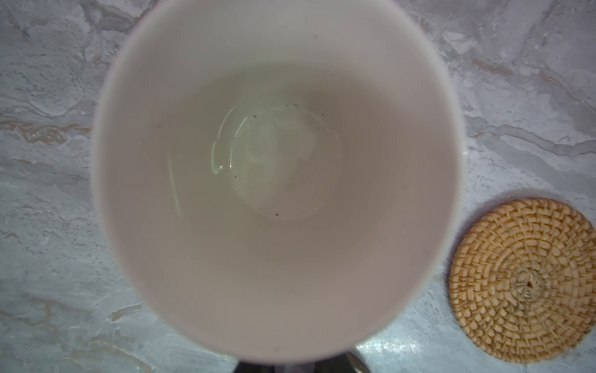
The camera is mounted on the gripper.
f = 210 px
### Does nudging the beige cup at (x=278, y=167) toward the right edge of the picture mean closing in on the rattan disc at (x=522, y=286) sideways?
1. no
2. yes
2

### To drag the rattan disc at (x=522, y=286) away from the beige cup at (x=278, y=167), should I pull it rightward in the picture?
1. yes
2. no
1

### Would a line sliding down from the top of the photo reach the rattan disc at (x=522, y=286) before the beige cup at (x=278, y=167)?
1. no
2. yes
1

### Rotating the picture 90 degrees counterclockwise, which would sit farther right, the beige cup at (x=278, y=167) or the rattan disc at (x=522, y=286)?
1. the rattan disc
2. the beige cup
1

